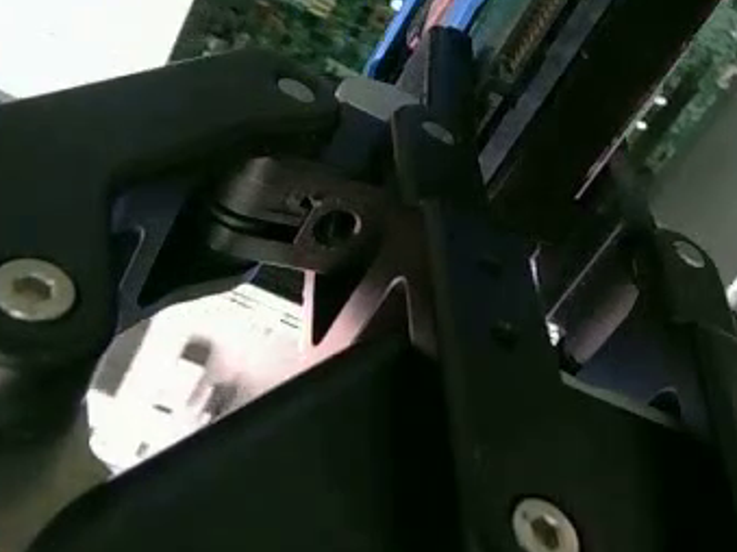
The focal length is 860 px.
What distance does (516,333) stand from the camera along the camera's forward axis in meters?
0.09

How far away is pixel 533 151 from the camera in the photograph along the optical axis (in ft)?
0.45

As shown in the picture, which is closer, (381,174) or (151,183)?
(151,183)

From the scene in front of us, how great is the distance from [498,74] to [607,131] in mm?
20

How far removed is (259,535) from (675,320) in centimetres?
6.3

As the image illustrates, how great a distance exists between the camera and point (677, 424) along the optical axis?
0.305 ft

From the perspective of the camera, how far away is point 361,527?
0.07 m

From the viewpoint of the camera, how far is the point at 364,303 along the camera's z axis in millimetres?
104

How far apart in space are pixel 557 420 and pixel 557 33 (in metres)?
0.07

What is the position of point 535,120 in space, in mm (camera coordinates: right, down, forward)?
(27, -25, 136)

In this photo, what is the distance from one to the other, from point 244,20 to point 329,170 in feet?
1.17

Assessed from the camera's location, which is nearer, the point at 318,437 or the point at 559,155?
the point at 318,437

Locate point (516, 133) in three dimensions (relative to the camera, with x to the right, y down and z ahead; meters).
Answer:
(0.024, -0.023, 0.136)

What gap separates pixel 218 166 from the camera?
9.9cm

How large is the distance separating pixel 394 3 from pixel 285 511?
38.4cm

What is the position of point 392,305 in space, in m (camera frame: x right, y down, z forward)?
(0.003, 0.003, 0.096)

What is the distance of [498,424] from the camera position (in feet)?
0.24

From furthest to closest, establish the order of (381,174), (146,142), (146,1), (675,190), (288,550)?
1. (675,190)
2. (146,1)
3. (381,174)
4. (146,142)
5. (288,550)

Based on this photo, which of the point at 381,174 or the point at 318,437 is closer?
the point at 318,437

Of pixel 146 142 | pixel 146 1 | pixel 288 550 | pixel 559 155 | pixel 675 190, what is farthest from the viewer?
pixel 675 190

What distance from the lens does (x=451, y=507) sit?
2.65 inches

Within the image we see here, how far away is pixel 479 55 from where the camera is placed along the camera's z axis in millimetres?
142
